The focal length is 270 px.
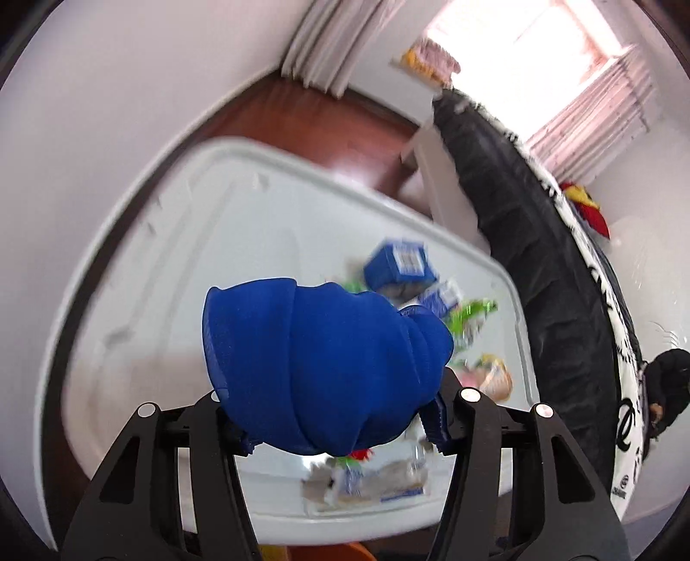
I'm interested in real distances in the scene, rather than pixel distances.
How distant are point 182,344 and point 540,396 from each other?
0.597 meters

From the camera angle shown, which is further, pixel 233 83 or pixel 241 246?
pixel 233 83

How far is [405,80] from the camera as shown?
4.882 feet

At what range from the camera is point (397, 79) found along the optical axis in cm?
149.0

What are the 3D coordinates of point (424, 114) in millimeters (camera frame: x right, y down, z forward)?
(612, -1312, 1731)

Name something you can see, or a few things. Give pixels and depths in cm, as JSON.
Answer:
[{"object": "bunched blue cloth", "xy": [327, 366], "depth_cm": 6.3}]

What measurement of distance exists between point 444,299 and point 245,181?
0.926 feet

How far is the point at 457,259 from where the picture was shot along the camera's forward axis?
44.9 centimetres

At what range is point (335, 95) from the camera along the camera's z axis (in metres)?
1.498

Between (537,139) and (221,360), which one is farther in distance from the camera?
(537,139)

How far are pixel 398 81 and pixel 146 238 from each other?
2.001 meters

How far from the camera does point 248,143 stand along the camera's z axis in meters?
0.328

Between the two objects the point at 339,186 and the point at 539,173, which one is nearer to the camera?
the point at 339,186

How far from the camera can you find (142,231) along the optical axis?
7.93 inches

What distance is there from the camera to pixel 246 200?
0.288 meters

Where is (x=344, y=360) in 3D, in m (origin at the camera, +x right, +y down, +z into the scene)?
(-0.001, 0.020, 0.065)

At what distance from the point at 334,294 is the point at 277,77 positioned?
1908mm

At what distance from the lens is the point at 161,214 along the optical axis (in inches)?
8.59
